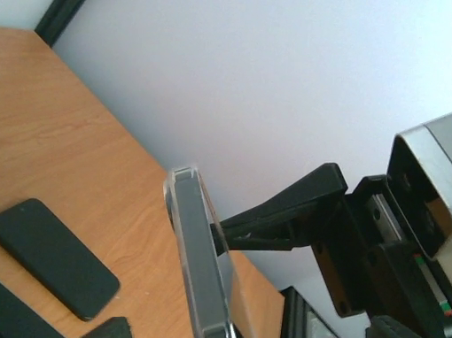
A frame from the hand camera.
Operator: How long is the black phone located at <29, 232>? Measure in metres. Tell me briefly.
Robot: 0.145 m.
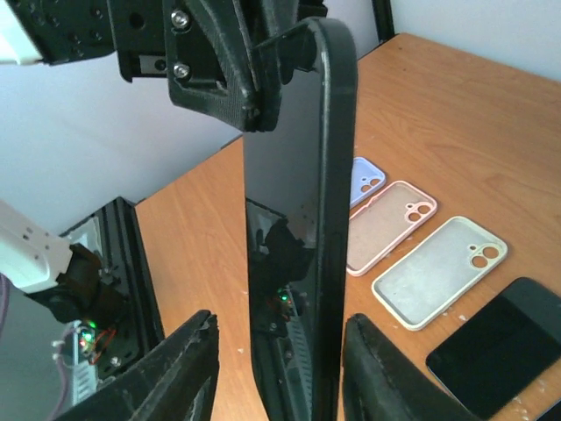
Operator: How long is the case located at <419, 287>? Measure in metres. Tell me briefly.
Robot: 0.153 m.
